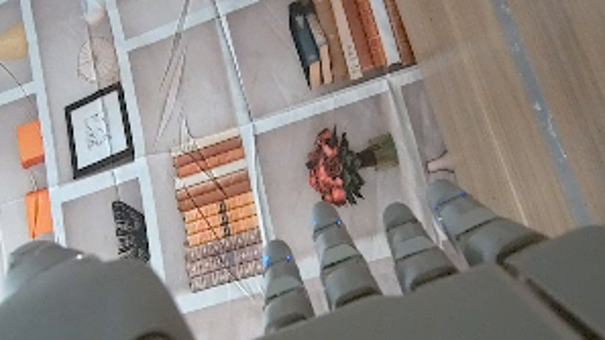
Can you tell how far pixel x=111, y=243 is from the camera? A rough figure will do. 61 cm
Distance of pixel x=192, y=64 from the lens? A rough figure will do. 64 cm
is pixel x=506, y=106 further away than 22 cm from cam yes
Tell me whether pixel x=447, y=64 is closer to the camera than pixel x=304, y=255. yes
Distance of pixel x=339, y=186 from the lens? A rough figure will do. 58 cm
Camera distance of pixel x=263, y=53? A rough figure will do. 63 cm
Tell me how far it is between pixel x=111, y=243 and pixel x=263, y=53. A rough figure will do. 32 cm
